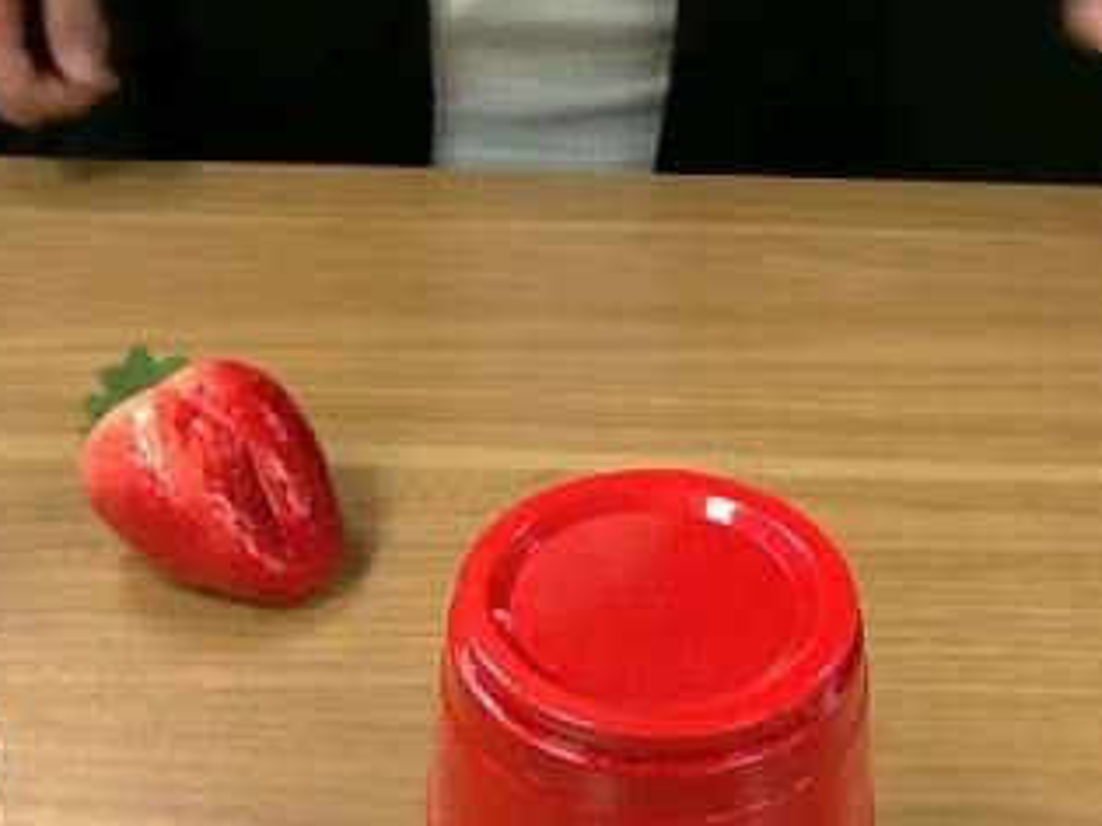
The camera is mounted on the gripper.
Q: Planning a pinch grasp: is the strawberry at (204, 460) narrower than the 4.8in finger gap?
A: yes
